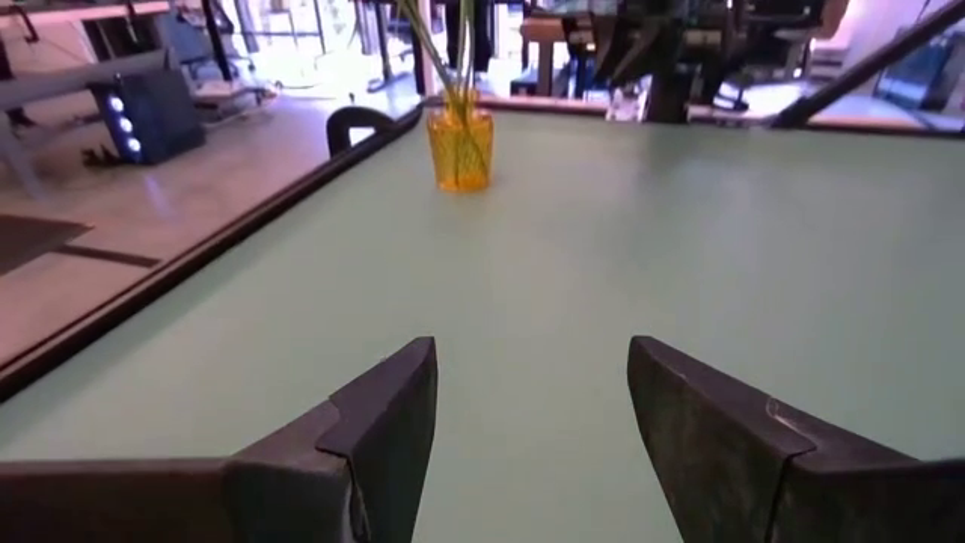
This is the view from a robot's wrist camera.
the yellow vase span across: 2.6 inches
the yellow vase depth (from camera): 19.8 inches
